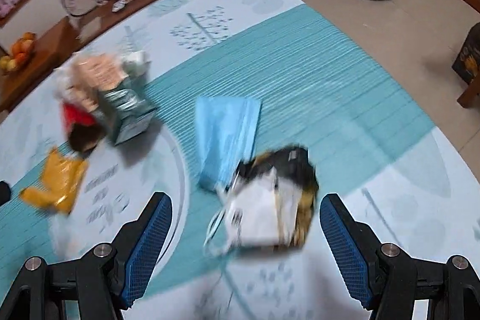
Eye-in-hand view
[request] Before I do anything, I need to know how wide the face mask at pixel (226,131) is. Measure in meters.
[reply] 0.052
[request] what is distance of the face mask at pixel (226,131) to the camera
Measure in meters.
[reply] 0.239
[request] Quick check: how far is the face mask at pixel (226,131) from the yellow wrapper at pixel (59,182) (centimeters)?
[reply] 22.4
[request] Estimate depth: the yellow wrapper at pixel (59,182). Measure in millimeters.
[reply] 259
